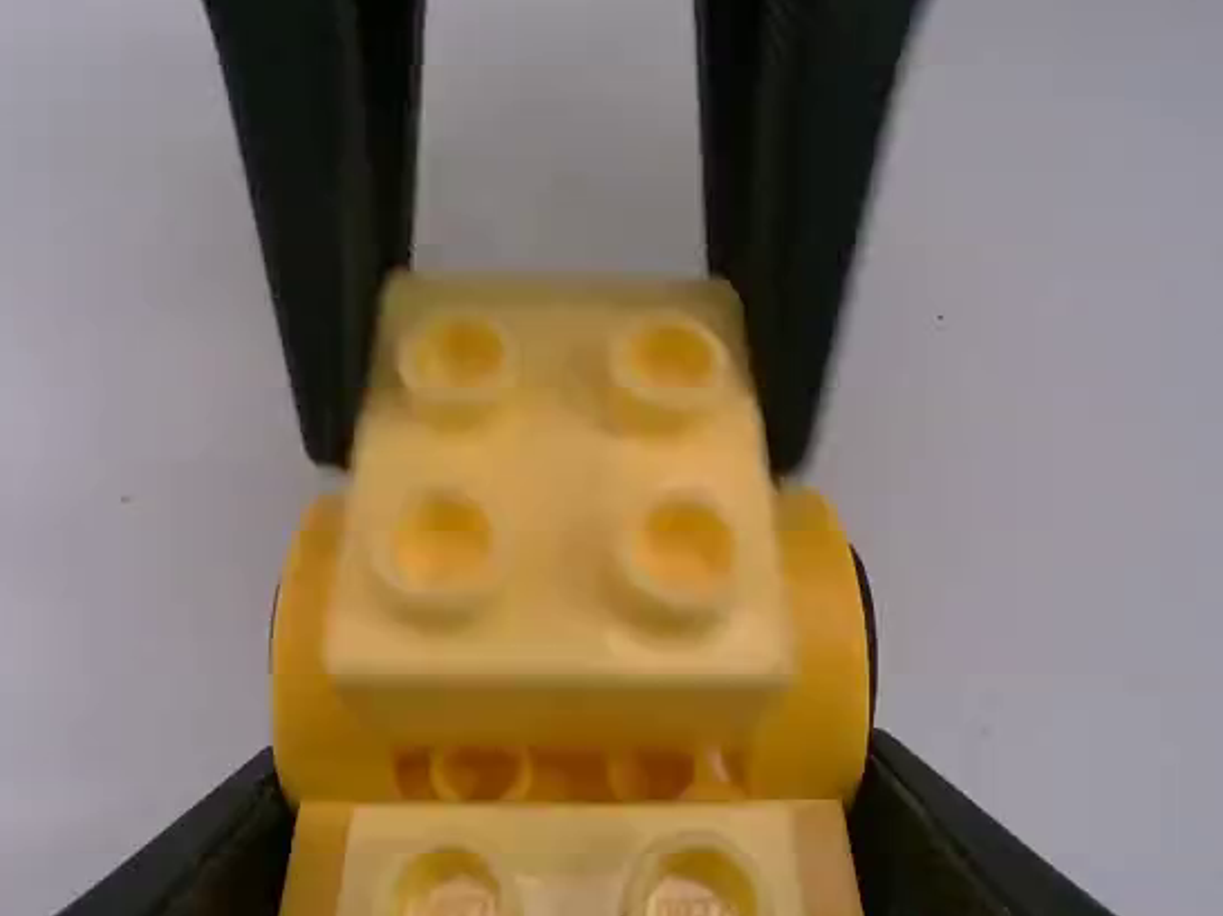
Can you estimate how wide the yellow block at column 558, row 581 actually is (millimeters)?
33 mm

